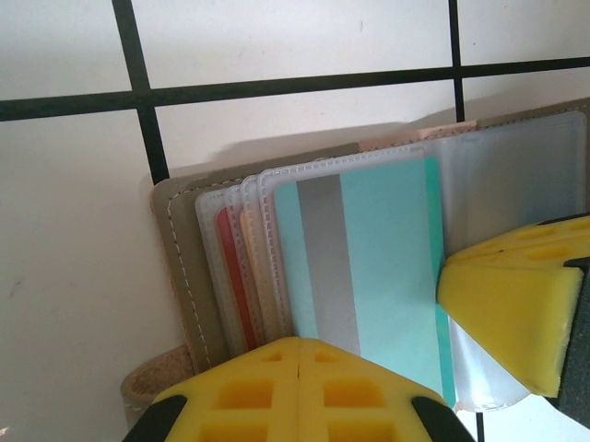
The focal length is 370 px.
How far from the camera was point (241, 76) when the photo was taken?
0.298 feet

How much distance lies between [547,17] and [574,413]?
136 millimetres

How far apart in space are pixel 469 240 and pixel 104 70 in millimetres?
115

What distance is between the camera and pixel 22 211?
0.07 m

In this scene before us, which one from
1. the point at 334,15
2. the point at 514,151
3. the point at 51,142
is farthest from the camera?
the point at 514,151

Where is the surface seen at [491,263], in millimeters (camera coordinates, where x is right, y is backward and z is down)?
(55, -100, 11)

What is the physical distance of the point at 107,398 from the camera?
86 millimetres

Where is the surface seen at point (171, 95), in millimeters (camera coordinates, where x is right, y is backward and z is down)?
(-29, -85, -30)

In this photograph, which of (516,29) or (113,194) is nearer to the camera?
(113,194)

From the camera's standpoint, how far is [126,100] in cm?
8.1

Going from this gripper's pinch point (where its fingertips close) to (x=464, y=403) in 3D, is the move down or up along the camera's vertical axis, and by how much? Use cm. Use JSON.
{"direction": "down", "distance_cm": 3.0}

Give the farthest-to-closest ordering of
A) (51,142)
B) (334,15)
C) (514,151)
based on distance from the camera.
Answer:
1. (514,151)
2. (334,15)
3. (51,142)

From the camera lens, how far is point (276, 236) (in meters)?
0.09

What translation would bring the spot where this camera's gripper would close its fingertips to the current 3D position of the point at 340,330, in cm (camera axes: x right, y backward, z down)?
(1.2, -0.7, -0.4)

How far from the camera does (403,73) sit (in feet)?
0.37

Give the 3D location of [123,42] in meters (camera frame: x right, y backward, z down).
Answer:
(-0.037, -0.079, -0.040)

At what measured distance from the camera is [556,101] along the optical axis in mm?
144

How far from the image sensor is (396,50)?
10.9 centimetres

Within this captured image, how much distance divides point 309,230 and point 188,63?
1.95 inches

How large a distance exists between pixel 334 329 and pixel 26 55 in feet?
0.31

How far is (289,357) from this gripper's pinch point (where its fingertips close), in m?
0.02

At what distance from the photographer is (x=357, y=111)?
10.6cm

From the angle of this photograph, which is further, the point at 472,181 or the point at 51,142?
the point at 472,181

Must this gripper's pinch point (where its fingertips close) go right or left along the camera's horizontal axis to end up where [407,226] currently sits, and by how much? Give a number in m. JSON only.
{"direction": "right", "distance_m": 0.032}

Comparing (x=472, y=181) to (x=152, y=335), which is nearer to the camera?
(x=152, y=335)

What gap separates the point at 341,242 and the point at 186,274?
0.133 feet

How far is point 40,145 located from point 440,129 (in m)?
0.11
